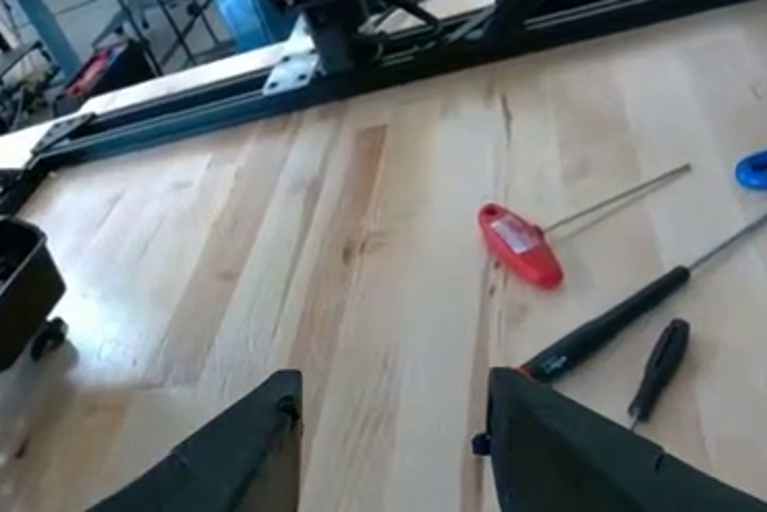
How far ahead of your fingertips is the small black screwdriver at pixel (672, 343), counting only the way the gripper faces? About 180 millimeters
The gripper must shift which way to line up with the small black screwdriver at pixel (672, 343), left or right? Right
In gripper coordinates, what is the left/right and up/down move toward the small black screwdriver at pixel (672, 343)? Right: 139 millimeters / down: 74 millimeters
